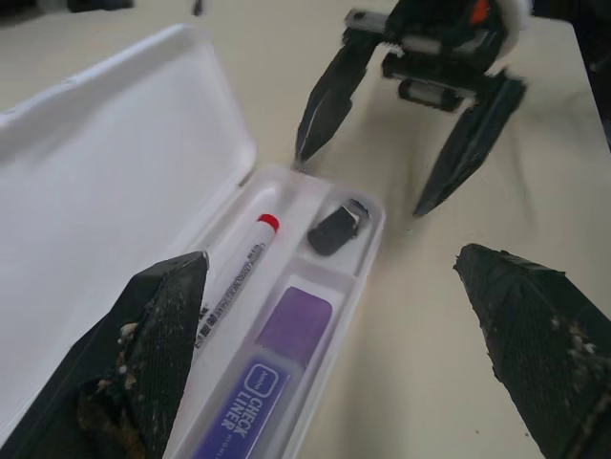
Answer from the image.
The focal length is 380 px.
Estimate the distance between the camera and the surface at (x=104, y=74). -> ~144 mm.
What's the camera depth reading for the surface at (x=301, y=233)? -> ~216 mm.
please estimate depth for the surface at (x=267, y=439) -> ~145 mm.
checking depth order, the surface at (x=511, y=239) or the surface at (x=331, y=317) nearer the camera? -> The surface at (x=331, y=317).
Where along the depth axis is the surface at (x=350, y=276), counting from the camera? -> ~201 mm.
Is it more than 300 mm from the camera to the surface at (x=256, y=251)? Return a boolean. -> False
